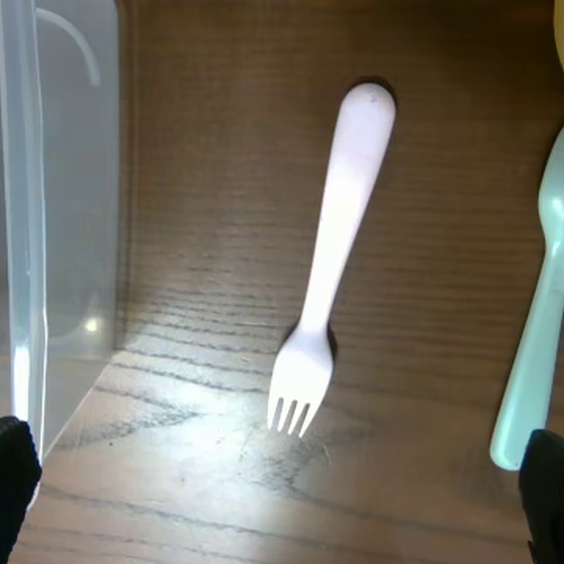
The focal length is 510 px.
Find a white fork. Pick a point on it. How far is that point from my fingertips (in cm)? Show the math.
Where the fingertips would meet: pixel (270, 466), depth ≈ 9.5 cm
White fork: pixel (304, 362), depth ≈ 22.4 cm
Forward = object depth − fingertip depth = 22.4 − 9.5 = 12.9 cm
Right of the fingertips ≈ 1.5 cm
Down from the fingertips ≈ 0.1 cm
Straight-line distance = √(forward² + right² + down²) = √(12.9² + 1.5² + 0.1²) = 13.0 cm
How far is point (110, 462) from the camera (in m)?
0.253
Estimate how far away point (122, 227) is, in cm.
22.3
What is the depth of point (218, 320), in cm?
23.0
